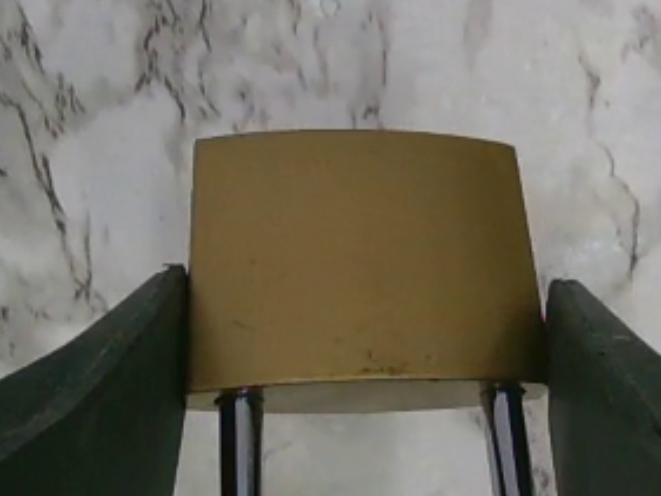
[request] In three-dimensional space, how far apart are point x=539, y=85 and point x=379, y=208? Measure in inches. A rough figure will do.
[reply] Somewhere around 3 inches.
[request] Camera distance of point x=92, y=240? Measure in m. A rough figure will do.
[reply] I'd estimate 0.20 metres.
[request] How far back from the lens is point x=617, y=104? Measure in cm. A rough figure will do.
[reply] It's 20 centimetres away.
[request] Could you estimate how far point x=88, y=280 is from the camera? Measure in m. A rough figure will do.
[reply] Maybe 0.21 metres.
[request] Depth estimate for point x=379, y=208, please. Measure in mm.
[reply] About 143 millimetres from the camera.
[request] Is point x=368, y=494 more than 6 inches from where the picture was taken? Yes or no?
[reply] Yes
